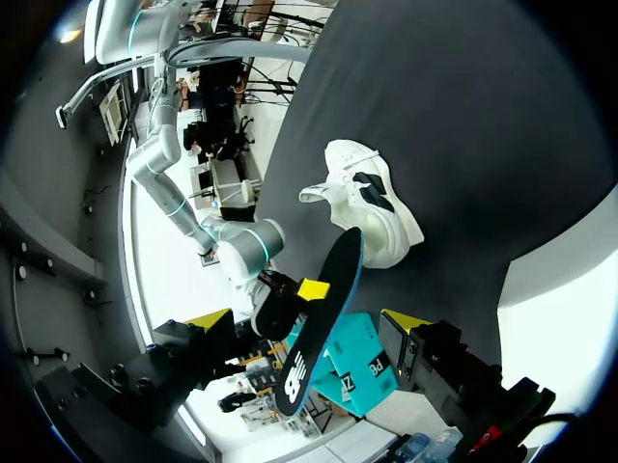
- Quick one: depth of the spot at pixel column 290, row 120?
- Approximately 0.60 m
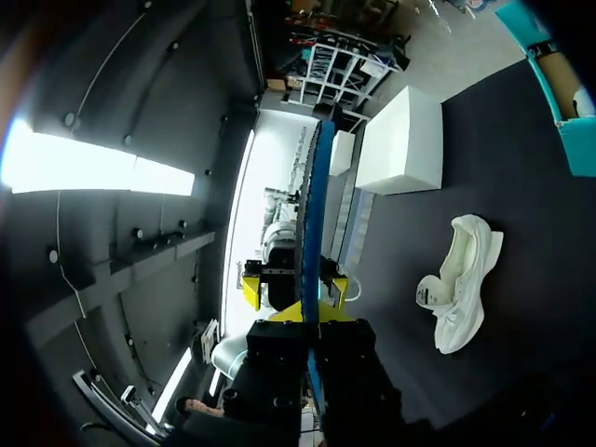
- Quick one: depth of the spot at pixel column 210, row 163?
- Approximately 4.28 m
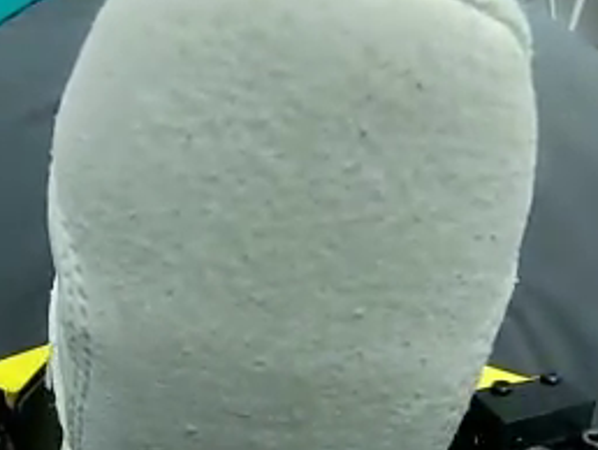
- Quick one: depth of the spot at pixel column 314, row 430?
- Approximately 0.06 m
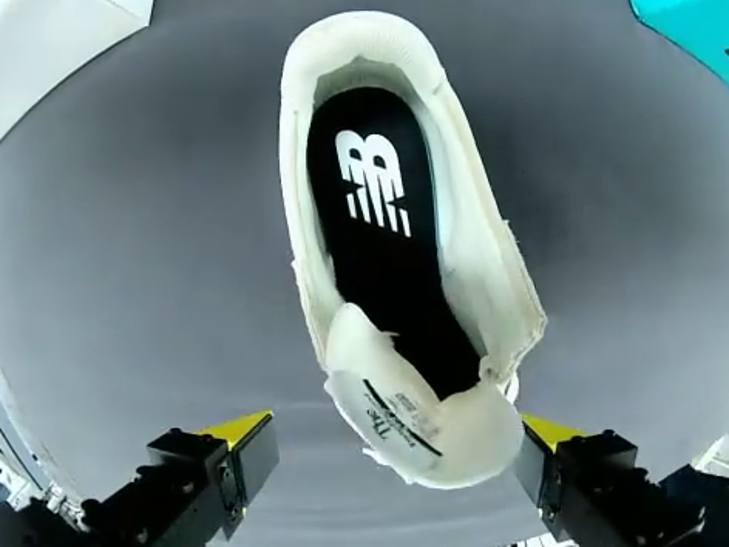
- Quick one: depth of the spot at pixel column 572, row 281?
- Approximately 0.21 m
